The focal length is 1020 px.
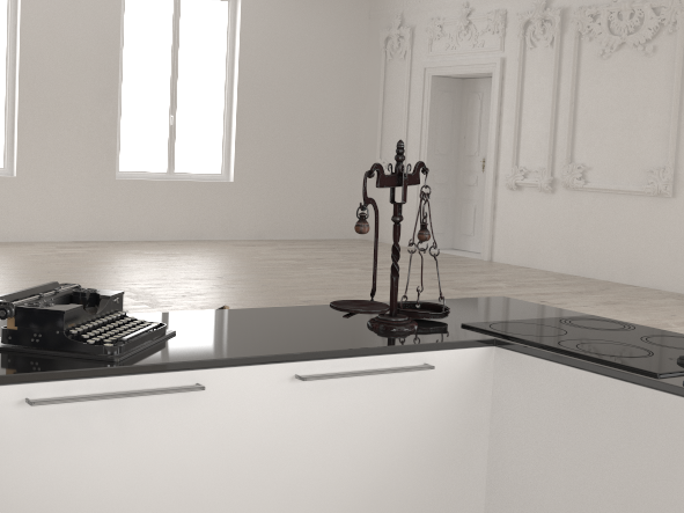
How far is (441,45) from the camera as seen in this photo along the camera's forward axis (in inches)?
555

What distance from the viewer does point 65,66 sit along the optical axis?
12.8m

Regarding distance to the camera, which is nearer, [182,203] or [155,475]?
[155,475]

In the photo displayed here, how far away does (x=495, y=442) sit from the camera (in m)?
2.61

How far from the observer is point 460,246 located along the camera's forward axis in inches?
579

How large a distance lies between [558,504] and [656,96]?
955 cm

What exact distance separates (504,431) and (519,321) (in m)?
0.38

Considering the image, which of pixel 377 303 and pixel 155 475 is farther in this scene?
pixel 377 303

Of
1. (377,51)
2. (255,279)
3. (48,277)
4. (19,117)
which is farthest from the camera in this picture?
(377,51)

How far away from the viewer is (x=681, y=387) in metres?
2.17

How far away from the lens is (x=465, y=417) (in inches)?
102

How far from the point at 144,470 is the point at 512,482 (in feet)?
3.15

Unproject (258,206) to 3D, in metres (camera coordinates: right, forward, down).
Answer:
(-1.20, 14.64, -0.72)

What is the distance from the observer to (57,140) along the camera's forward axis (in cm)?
1281

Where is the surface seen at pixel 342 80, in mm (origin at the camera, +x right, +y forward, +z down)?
(-4, 15214, -2618)

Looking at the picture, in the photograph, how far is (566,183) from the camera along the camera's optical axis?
40.1ft

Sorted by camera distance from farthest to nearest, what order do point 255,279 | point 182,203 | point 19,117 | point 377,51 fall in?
1. point 377,51
2. point 182,203
3. point 19,117
4. point 255,279

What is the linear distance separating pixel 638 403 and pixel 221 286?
299 inches

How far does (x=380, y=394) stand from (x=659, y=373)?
2.01 feet

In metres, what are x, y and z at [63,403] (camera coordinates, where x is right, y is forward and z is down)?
(-0.54, 1.97, 0.29)

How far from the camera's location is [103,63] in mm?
13052

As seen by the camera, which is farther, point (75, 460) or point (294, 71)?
point (294, 71)

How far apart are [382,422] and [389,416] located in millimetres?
23
